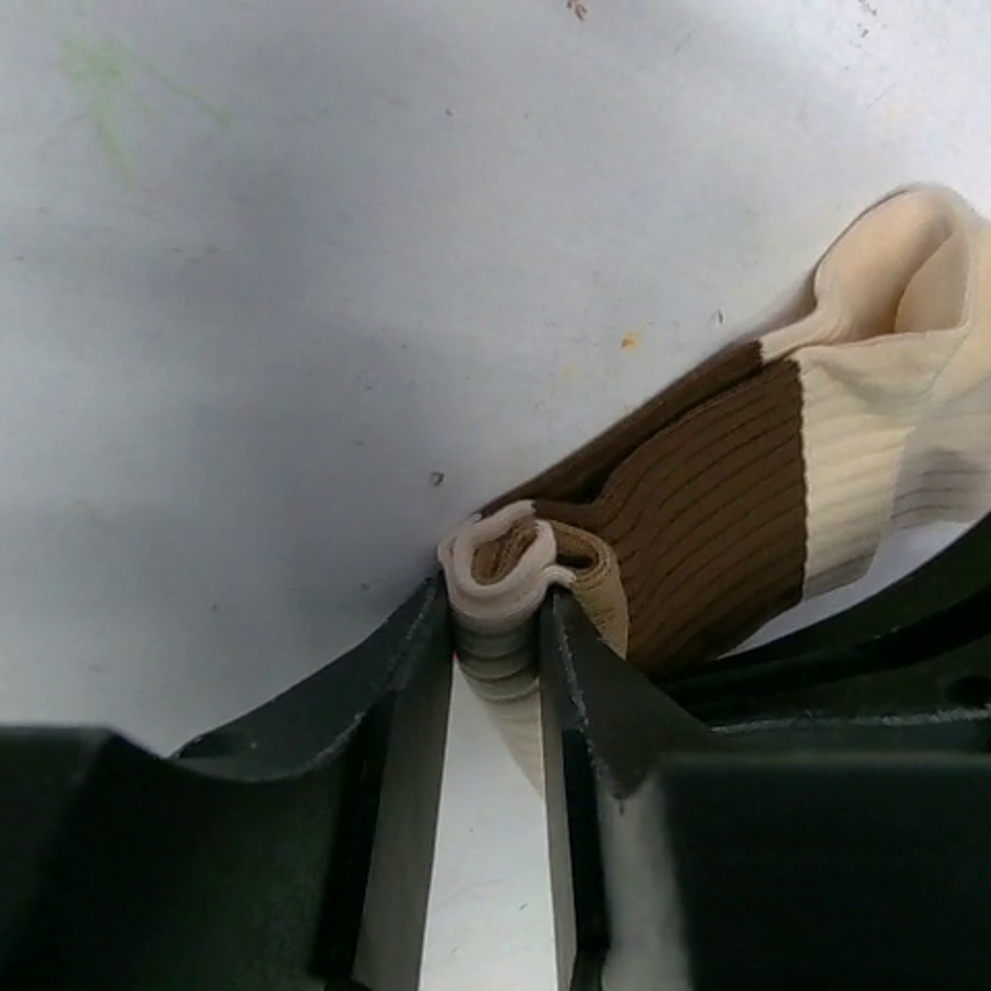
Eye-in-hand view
Camera distance of the sock at (x=940, y=370)? Roughly is fine. Say it as you would aloud.

eighteen centimetres

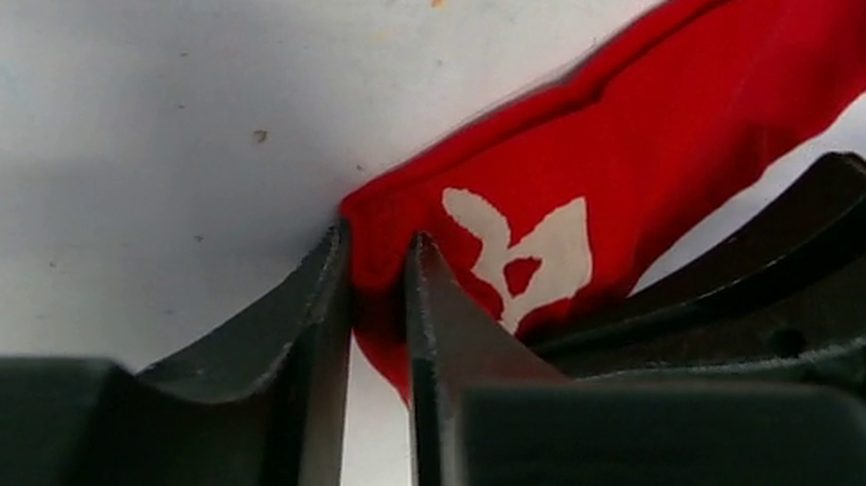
Camera distance of the red sock? Roughly is fine. Say it as you would aloud.

seventeen centimetres

